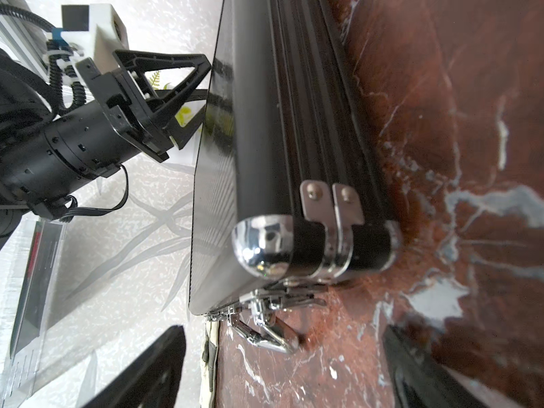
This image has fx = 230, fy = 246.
Which one, up or down in the camera frame, makes the tool point straight at the black case at [287, 167]? -> up
Along the approach direction, how far must the gripper still advance to reach the black case at [287, 167]? Give it in centimetres. Digits only. -> 1.1
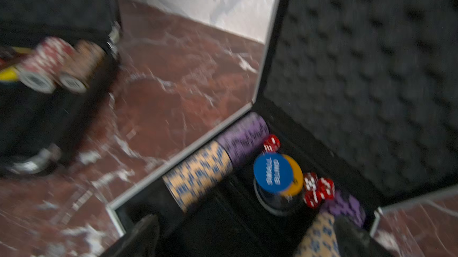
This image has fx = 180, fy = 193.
Along the approach direction, how far must the gripper still advance to reach the blue disc at [272, 166]? Give it in centimetres. Digits only. -> 11.5
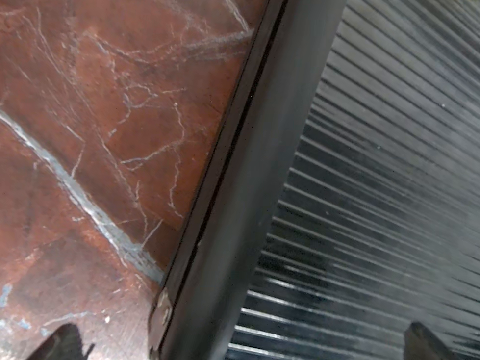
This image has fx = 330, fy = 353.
Along the approach direction, how far must the gripper still advance to reach the black case at [447, 174]? Give it in centimetres. Digits only. -> 5.4
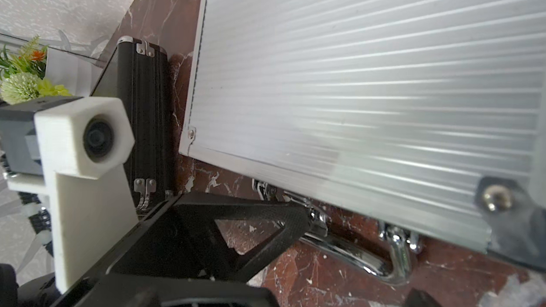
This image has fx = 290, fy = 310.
Along the approach direction, how far must the gripper still advance to reach the black case at [133, 80]? Give it in centimetres. Digits only. -> 28.4
